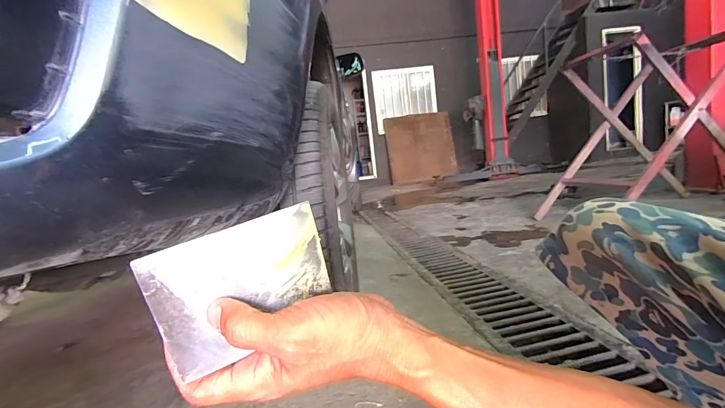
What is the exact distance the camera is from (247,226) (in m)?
0.251

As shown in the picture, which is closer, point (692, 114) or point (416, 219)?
point (692, 114)

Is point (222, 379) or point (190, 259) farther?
point (190, 259)

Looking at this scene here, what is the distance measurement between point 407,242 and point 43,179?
1989mm

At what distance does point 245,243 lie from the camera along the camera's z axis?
9.71 inches

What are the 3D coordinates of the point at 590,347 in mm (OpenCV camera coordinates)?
(580, 364, 888)

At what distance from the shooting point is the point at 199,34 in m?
0.326

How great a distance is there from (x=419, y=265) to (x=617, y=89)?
1.747m

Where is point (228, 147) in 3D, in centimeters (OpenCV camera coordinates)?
(-15.2, -6.3, 39.6)

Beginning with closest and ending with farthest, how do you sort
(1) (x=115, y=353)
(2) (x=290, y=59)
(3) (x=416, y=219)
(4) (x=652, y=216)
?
1. (4) (x=652, y=216)
2. (2) (x=290, y=59)
3. (1) (x=115, y=353)
4. (3) (x=416, y=219)

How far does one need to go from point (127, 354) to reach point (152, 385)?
247 millimetres

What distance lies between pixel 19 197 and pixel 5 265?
2.94 inches

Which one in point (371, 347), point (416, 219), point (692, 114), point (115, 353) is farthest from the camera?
point (416, 219)

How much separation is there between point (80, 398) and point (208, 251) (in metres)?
0.992

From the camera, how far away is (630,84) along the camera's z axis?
2186 mm

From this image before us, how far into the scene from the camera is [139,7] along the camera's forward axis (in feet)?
0.878

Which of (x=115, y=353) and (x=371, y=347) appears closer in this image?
(x=371, y=347)

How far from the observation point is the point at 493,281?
4.615 feet

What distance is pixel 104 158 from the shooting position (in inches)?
10.51

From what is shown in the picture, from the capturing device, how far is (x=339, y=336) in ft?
0.657

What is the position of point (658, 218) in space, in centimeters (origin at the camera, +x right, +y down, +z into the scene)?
(36.0, 1.8, 42.5)

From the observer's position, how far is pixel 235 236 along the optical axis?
0.247 meters

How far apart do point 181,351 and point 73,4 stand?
25.5cm
